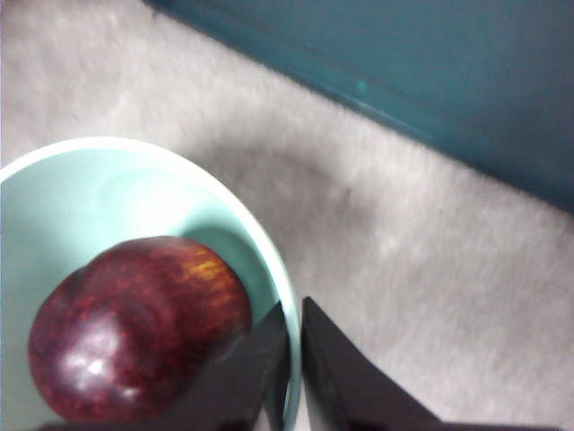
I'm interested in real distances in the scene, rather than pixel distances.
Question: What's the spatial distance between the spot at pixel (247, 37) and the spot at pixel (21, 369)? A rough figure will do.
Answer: About 15 cm.

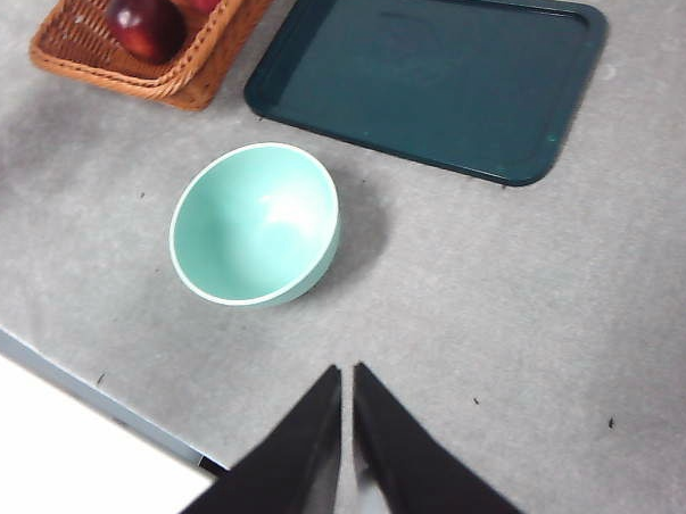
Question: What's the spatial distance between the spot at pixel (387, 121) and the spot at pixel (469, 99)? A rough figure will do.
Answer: About 6 cm.

